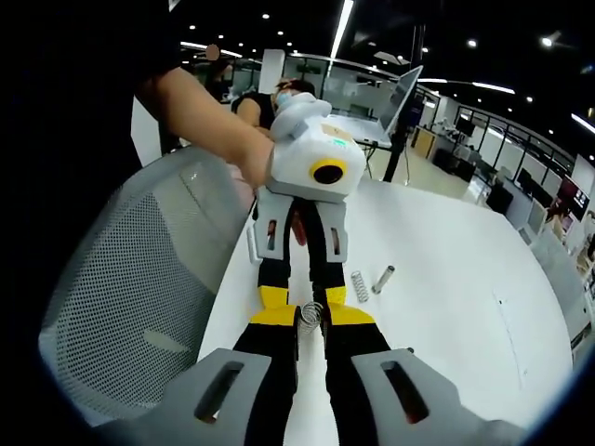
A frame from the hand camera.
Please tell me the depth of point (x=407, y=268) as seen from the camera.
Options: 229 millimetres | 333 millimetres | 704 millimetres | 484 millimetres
333 millimetres
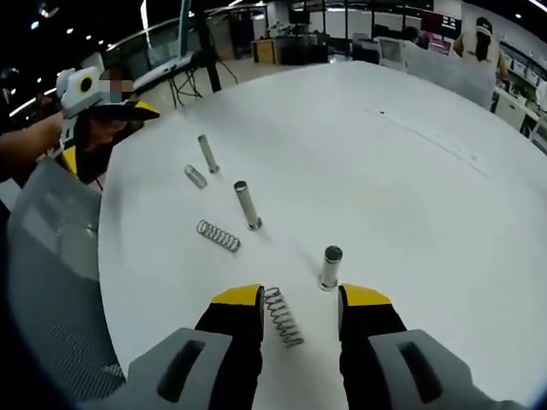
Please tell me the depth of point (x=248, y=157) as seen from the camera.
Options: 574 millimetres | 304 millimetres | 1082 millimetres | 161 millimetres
304 millimetres
